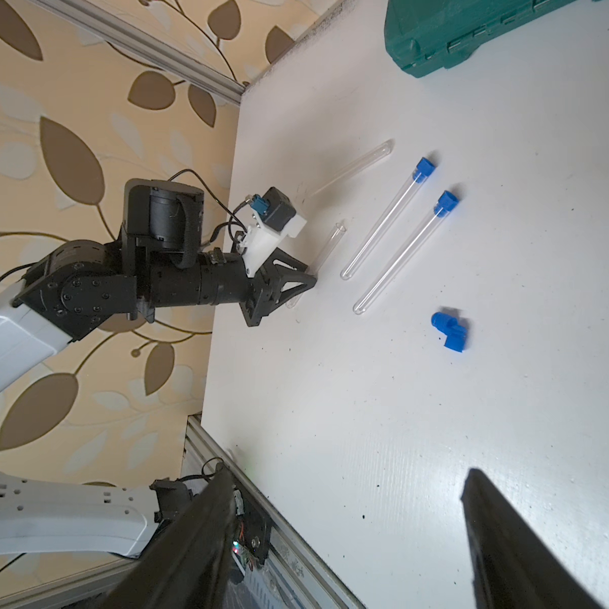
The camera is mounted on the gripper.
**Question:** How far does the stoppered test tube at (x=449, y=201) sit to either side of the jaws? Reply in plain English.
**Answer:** 3.8 inches right, approximately.

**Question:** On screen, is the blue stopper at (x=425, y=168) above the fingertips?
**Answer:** Yes.

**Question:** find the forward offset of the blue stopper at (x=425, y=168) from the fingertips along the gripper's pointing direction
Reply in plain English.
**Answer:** About 11.6 inches.

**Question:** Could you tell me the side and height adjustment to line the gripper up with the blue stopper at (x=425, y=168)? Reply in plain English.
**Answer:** Go 3.2 inches right and 1.7 inches up.

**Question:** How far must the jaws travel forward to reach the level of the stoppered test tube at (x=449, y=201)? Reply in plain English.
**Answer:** It's 10.0 inches.

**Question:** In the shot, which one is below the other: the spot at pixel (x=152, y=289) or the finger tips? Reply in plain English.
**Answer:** In the shot, the finger tips are below the spot at pixel (x=152, y=289).

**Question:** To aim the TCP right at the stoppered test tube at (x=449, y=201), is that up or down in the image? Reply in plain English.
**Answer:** The answer is up.

